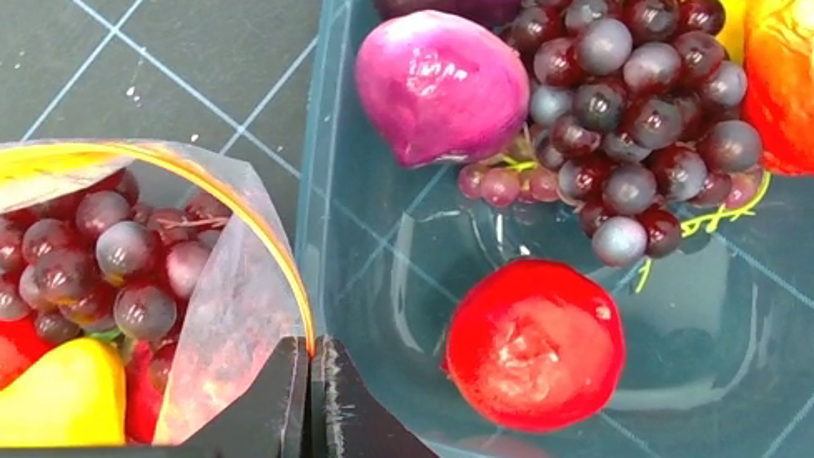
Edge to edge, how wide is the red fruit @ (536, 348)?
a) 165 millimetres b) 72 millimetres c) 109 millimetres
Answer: b) 72 millimetres
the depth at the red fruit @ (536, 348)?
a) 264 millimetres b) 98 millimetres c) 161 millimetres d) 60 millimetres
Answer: a) 264 millimetres
